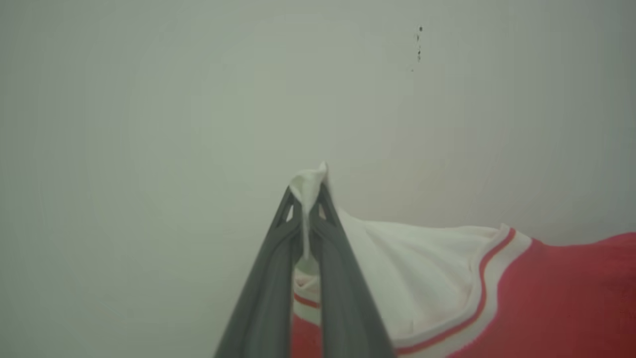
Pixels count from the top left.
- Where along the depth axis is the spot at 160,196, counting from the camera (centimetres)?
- 27.2 centimetres
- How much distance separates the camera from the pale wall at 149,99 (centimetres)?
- 29.3 centimetres
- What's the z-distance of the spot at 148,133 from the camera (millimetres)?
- 270 millimetres
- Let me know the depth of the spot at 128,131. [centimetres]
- 27.1 centimetres
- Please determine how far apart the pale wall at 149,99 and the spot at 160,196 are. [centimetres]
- 12.1 centimetres
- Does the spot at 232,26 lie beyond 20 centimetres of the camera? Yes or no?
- Yes
